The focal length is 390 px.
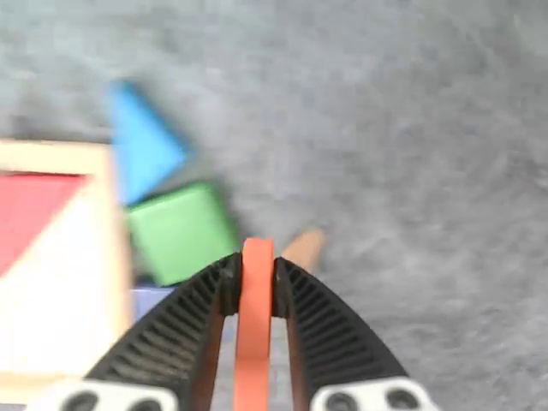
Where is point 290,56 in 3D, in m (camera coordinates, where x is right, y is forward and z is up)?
(0.007, 0.140, 0.052)

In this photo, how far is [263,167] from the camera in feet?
0.506

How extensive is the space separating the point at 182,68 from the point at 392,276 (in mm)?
121

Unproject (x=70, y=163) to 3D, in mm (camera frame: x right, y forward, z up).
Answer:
(-74, 144, 14)

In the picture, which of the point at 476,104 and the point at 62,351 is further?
the point at 62,351

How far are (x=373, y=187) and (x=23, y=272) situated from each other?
0.495ft

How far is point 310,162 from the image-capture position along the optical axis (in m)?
0.153

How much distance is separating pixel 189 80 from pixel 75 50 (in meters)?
0.041

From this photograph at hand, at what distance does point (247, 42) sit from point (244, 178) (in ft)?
0.165

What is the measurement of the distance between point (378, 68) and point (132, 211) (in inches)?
4.24

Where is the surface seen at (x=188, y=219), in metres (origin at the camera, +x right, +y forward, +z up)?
(-0.033, 0.154, -0.007)

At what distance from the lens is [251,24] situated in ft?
0.447

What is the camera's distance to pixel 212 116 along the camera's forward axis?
0.147 m

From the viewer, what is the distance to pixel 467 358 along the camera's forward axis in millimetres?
185

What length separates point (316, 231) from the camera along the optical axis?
16.4 cm

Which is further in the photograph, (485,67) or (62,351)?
(62,351)

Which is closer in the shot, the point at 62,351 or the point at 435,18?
the point at 435,18

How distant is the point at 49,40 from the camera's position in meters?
0.138

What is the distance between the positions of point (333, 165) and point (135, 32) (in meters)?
0.087

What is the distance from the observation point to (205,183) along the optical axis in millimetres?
154

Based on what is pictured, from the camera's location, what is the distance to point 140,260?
0.168 meters
